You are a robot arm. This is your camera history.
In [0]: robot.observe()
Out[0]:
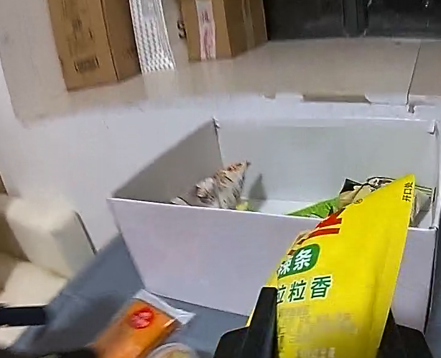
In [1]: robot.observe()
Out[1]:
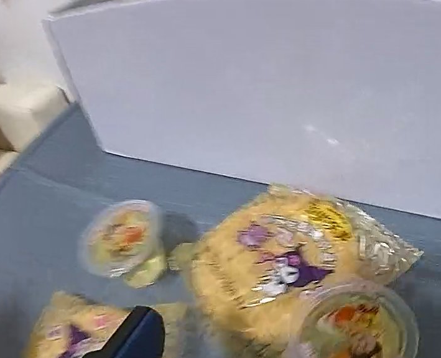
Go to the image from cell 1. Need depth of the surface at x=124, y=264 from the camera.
0.173 m, roughly.

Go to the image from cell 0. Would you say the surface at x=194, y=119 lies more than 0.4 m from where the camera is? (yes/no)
Yes

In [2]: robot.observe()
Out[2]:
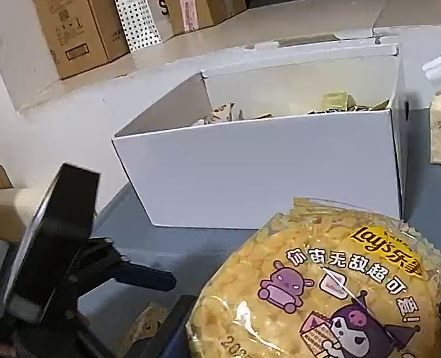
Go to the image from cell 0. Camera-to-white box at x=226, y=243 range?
Its depth is about 0.300 m.

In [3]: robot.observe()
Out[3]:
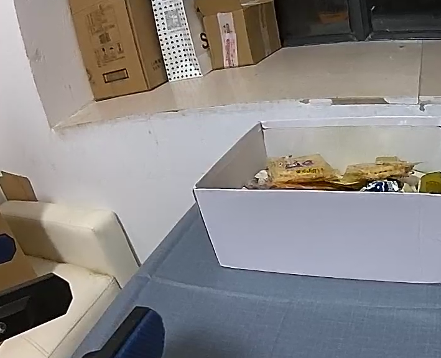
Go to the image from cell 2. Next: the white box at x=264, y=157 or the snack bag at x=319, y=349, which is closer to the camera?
The snack bag, I think.

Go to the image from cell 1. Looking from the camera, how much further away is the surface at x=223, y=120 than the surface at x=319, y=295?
0.069 m farther.

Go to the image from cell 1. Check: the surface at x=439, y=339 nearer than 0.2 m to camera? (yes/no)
Yes

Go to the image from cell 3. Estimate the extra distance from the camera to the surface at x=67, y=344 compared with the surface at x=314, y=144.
Depth difference is 0.276 m.

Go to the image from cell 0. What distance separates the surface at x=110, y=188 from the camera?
That's 0.809 m.

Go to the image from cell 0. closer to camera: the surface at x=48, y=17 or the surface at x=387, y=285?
That would be the surface at x=387, y=285.

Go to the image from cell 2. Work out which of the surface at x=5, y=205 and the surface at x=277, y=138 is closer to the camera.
The surface at x=277, y=138 is in front.

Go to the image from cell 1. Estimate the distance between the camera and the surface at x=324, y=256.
0.162 m from the camera.

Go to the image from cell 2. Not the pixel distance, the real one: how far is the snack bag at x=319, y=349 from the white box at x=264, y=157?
About 0.244 m, straight-line.

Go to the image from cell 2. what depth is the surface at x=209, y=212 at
The camera is 0.398 m from the surface at x=209, y=212.

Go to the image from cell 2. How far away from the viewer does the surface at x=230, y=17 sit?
0.980 m.

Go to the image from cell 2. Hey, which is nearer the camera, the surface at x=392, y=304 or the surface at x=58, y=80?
It's the surface at x=392, y=304.

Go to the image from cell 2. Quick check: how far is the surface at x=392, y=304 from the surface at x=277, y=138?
Around 0.226 m, point to point.

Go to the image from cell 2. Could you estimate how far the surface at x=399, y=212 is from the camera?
Approximately 0.303 m.

